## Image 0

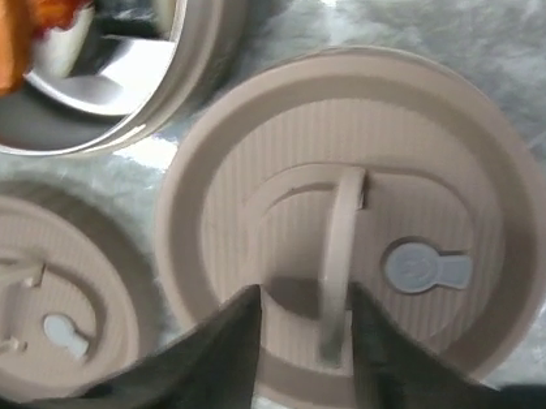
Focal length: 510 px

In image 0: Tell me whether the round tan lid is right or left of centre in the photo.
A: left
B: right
B
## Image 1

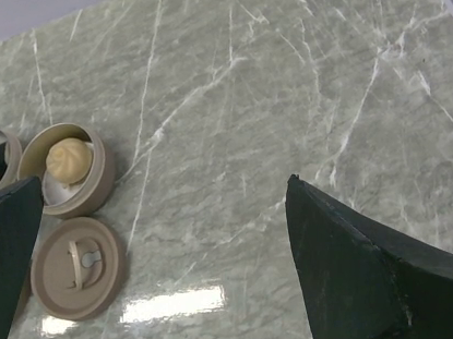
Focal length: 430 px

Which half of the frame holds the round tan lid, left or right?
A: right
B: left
B
